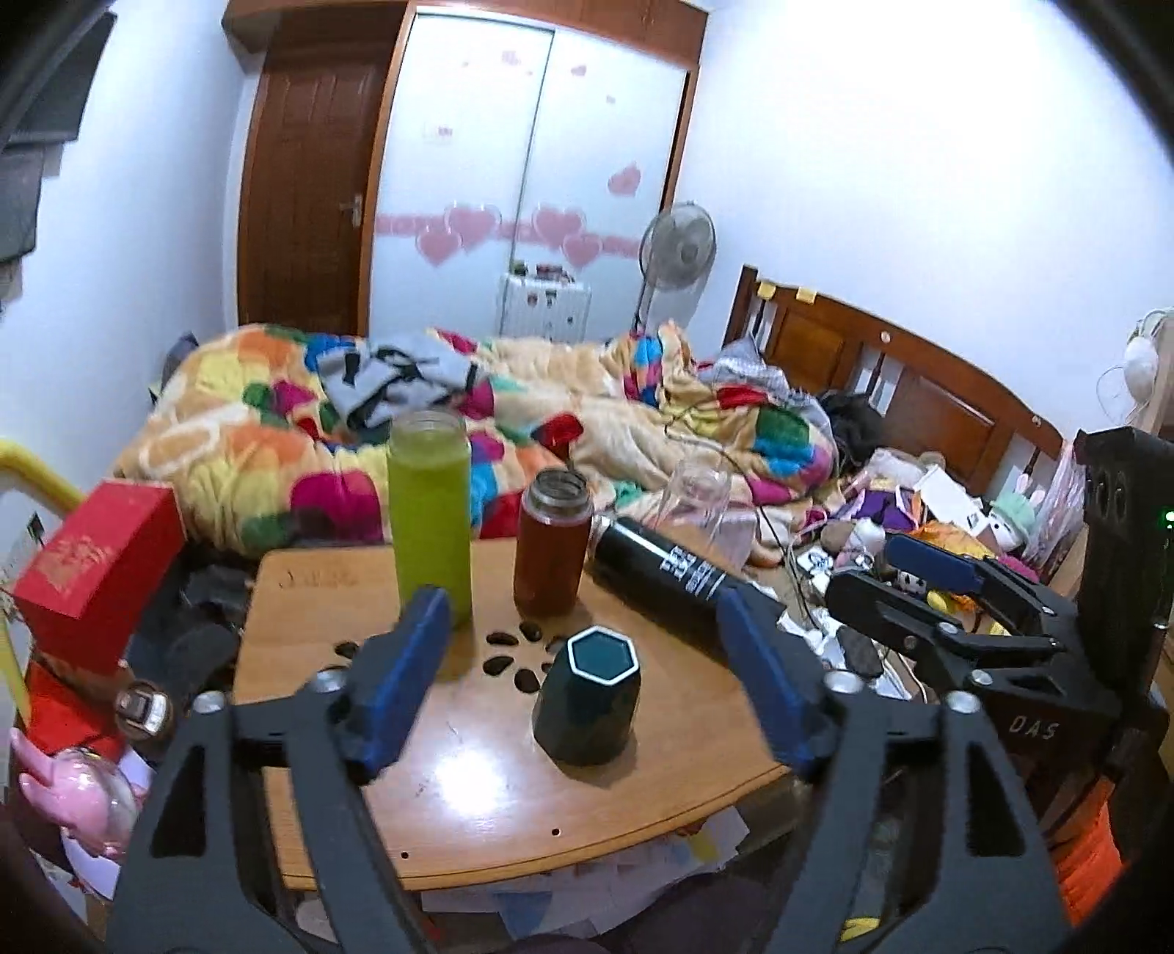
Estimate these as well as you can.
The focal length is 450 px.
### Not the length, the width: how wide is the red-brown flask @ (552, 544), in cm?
Around 5.8 centimetres, I'd say.

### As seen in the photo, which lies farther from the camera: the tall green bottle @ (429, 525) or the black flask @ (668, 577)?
My answer is the black flask.

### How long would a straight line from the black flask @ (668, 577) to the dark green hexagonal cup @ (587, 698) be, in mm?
Around 175 millimetres, point to point.

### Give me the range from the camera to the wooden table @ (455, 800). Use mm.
I'd say 231 millimetres.

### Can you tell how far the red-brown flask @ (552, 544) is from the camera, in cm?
Estimated at 35.8 centimetres.

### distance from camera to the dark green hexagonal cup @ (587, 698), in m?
I'd say 0.246 metres.

